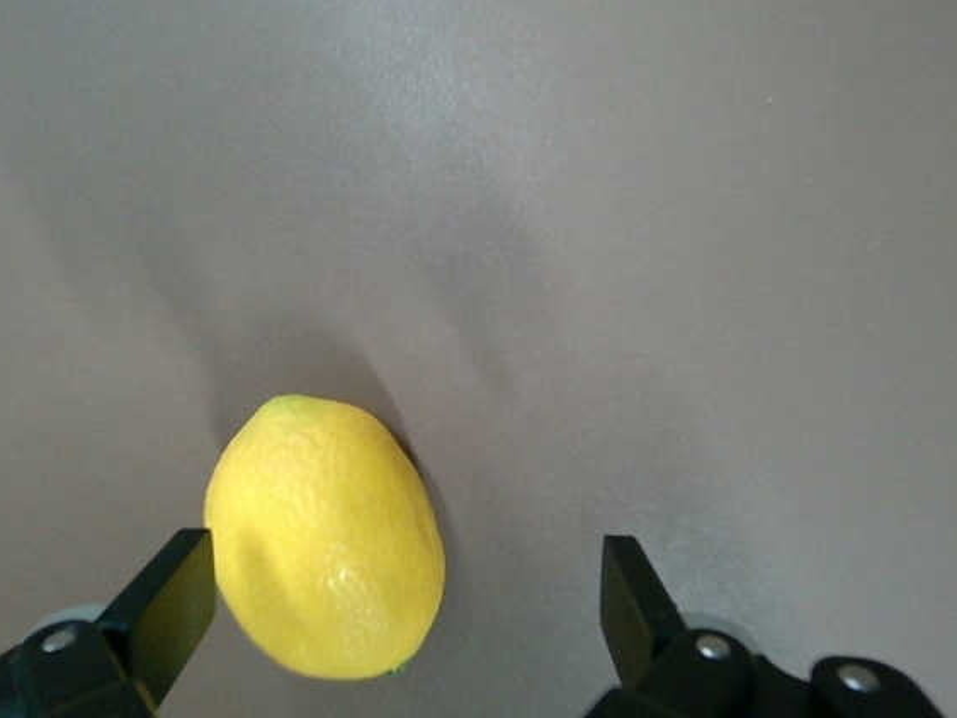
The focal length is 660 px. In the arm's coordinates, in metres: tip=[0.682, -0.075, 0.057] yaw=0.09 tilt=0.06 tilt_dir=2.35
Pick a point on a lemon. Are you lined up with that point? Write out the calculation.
Lemon: at (327, 536)
Going straight down, the gripper lands at: (417, 533)
Error right in the image ≈ -0.023 m
Error up in the image ≈ 0.006 m
Image right, in the arm's axes = (cos(yaw), sin(yaw)) = (cos(0.09), sin(0.09)) = (0.996, 0.090)
Image up, in the arm's axes = (-sin(yaw), cos(yaw)) = (-0.090, 0.996)
Move = error right · image right + error up · image up = -0.023 · (0.996, 0.090) + 0.006 · (-0.090, 0.996) = (-0.023, 0.004) m
Target = tip + move = (0.682, -0.075) + (-0.023, 0.004) = (0.659, -0.071) m
Length of the move = √((-0.023)² + 0.004²) = 0.023 m
Lined up (within 0.02 m)? 0.023 ≥ 0.02, so no
